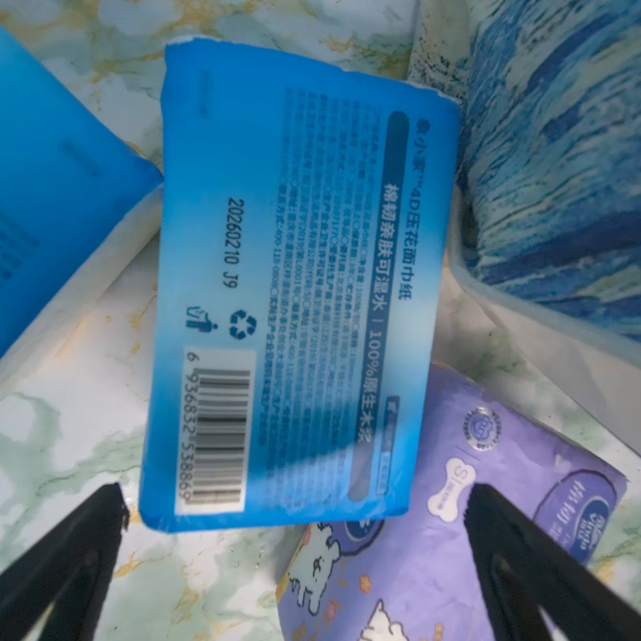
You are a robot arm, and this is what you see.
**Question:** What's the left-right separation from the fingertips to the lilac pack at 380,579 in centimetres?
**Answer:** About 3.5 cm right, I think.

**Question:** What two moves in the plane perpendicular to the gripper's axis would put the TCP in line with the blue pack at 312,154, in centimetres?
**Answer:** Go 0.6 cm right and 7.8 cm up.

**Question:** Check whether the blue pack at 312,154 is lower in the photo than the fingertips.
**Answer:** No.

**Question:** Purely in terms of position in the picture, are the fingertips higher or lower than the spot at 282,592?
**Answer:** In the picture, the fingertips appear higher than the spot at 282,592.

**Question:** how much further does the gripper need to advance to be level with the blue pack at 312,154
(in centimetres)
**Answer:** Around 3.9 cm to go.

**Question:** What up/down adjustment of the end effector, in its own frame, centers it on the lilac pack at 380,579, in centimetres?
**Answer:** It's 6.4 cm down in the gripper's frame.

